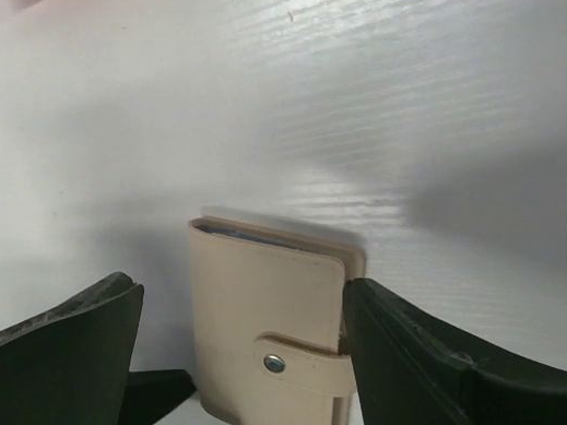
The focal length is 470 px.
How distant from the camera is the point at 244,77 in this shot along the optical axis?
18.6 centimetres

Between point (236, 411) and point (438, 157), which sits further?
point (236, 411)

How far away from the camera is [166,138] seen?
0.21 meters

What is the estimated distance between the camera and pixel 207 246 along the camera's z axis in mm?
212

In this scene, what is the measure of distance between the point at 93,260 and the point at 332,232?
0.15 meters

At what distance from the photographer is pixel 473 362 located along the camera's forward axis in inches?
3.21

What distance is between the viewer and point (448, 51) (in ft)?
0.51

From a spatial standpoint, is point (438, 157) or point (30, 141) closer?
point (438, 157)

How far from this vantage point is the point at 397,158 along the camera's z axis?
0.17 m

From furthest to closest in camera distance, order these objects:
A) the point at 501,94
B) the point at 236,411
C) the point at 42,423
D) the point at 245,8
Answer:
the point at 236,411
the point at 245,8
the point at 501,94
the point at 42,423

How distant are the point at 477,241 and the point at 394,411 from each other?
0.292 ft

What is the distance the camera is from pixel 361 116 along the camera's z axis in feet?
0.56

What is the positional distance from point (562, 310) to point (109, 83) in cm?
20.5

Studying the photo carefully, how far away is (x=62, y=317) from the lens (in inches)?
3.85

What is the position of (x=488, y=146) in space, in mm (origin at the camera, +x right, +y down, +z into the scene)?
(66, -21, 159)

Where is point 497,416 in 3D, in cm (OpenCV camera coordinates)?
(2.8, 2.6, 6.2)

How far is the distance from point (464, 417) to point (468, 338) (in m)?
0.03

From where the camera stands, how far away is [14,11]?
8.79 inches

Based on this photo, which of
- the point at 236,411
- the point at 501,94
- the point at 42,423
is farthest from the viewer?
the point at 236,411

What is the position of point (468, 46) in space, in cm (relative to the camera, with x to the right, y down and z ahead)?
(5.7, -5.1, 15.1)

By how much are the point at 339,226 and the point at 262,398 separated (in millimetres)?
96

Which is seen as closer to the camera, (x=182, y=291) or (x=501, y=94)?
(x=501, y=94)
